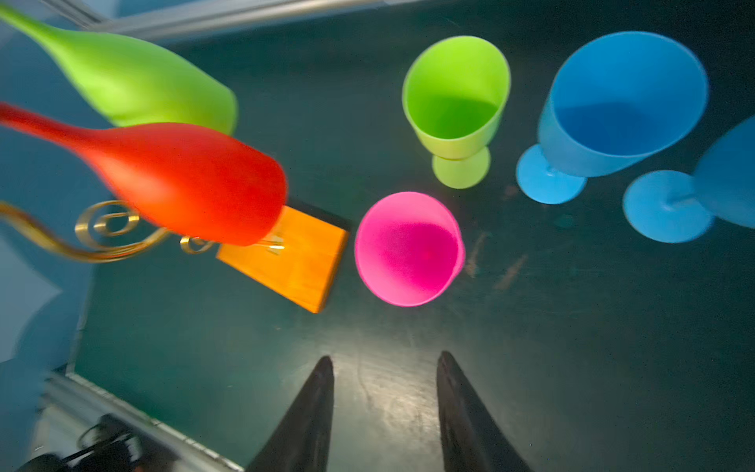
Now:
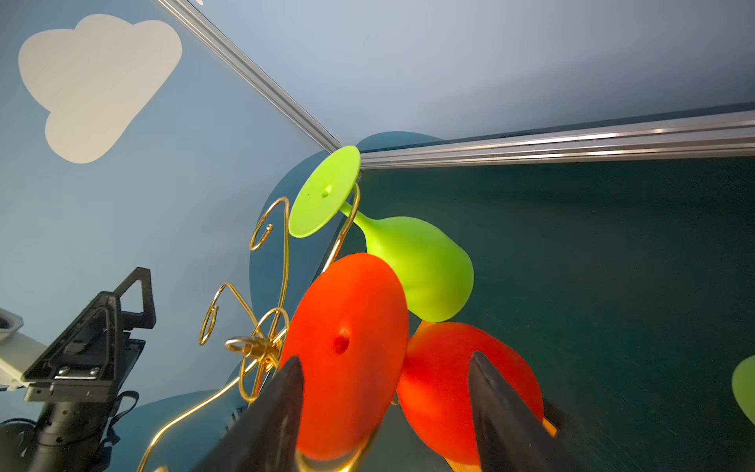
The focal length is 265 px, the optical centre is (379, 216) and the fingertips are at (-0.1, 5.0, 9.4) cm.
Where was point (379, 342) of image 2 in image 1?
out of view
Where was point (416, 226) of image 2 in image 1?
[127, 41]
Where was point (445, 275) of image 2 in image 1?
[189, 100]
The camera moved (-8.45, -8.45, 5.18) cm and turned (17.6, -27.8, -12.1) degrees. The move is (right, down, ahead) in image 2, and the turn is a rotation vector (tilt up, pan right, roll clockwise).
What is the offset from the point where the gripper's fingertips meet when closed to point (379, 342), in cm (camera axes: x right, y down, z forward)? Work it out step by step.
In image 1: out of view, so can't triangulate
Depth ≈ 10.4 cm
Right of the camera ≈ 0.0 cm
Down from the camera ≈ 4.6 cm
From the fingertips = (right, down, depth) − fingertips = (0.0, 4.6, 10.4) − (-0.1, 5.0, 9.4) = (0.1, -0.4, 1.0) cm
If I closed now, would that point be between the fingertips? maybe
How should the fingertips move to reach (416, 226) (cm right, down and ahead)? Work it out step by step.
In image 1: (127, 41)
Lens distortion: small, but non-square pixels can throw off triangulation
Depth ≈ 23.5 cm
Right of the camera = (x − centre x) × depth / focal length = (416 − 379) × 23.5 / 265 = 3.3 cm
Down from the camera = (y − centre y) × depth / focal length = (226 − 216) × 23.5 / 265 = 0.9 cm
From the fingertips = (right, down, depth) − fingertips = (3.3, 0.9, 23.5) − (-0.1, 5.0, 9.4) = (3.4, -4.1, 14.1) cm
If I closed now, would that point be between the fingertips? no
